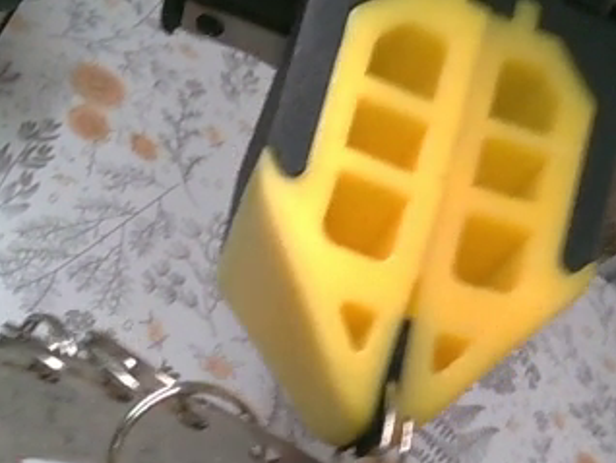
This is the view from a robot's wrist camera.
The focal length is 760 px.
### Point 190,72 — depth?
Roughly 60.7 cm.

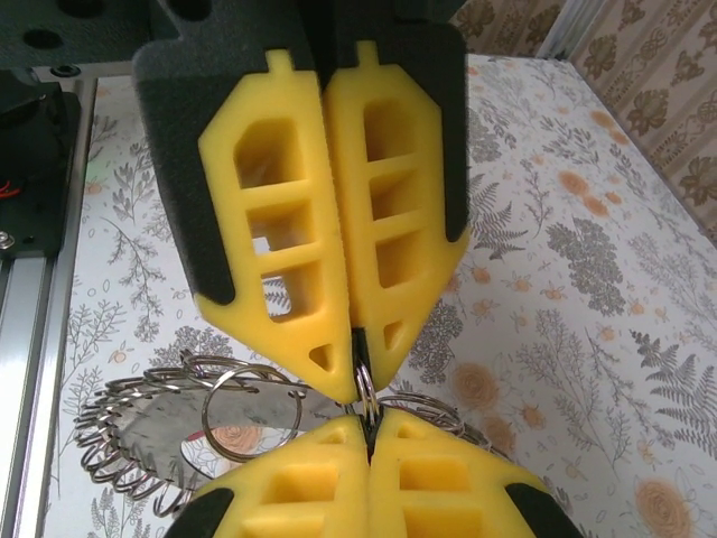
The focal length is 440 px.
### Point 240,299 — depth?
Roughly 7.2 cm.

